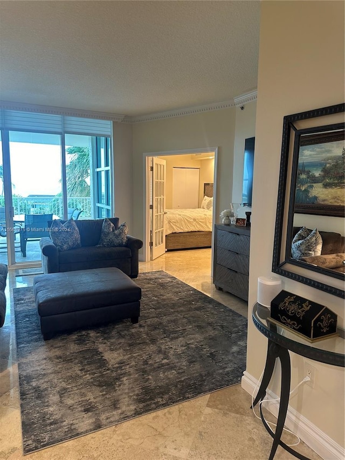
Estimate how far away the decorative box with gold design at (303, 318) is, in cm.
154.0
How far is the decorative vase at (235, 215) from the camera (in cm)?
438.3
